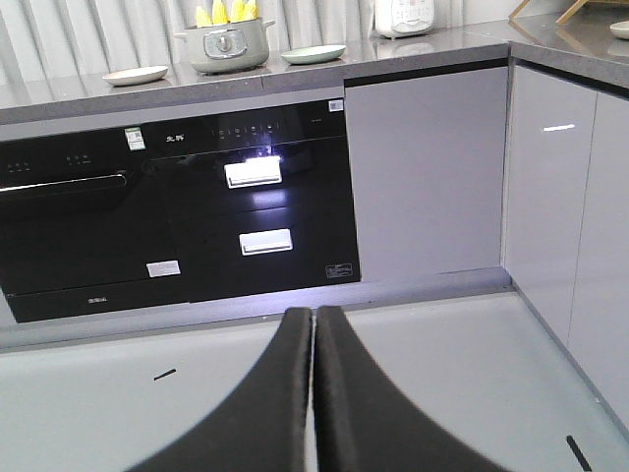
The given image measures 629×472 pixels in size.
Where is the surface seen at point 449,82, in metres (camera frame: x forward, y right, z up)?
(1.372, 0.377, 0.392)

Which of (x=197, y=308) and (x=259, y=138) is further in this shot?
(x=197, y=308)

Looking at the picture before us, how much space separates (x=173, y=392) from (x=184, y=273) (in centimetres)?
37.5

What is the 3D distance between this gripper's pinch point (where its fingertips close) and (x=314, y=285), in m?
1.55

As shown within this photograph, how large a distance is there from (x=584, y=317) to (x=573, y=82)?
52.3cm

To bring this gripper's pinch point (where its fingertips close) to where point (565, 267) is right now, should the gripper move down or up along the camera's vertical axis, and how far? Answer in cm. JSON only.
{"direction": "down", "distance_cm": 8.0}

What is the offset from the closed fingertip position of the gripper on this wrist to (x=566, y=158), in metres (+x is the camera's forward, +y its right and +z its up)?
(0.983, 0.563, 0.172)

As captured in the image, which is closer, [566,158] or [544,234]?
[566,158]

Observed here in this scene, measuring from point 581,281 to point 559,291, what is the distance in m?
0.13

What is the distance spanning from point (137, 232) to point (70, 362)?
19.84 inches

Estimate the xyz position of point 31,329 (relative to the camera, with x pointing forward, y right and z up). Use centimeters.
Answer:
(169.1, -96.9, -36.9)

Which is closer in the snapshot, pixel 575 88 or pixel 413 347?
pixel 575 88

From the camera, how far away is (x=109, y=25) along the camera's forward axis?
1865 mm

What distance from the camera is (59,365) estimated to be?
162.3 centimetres

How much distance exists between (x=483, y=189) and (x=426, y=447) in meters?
1.54

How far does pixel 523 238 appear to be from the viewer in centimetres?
142.2

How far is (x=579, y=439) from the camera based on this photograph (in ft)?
3.67

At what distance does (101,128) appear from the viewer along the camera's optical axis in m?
1.40

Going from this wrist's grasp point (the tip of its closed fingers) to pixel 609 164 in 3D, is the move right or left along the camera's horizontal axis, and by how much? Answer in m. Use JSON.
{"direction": "right", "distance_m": 0.560}

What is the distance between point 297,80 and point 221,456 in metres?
1.36

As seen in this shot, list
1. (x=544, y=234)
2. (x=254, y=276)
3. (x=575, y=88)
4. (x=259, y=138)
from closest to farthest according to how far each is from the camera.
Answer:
1. (x=575, y=88)
2. (x=544, y=234)
3. (x=259, y=138)
4. (x=254, y=276)

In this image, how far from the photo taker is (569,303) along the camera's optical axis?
46.74 inches

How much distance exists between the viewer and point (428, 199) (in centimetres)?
152.8

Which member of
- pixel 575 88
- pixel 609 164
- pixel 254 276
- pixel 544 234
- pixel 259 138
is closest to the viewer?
pixel 609 164

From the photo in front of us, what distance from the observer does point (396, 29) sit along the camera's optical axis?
170.6 centimetres

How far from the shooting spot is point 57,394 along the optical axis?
4.891 ft

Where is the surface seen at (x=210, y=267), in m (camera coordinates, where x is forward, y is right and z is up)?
(1.613, -0.342, -0.152)
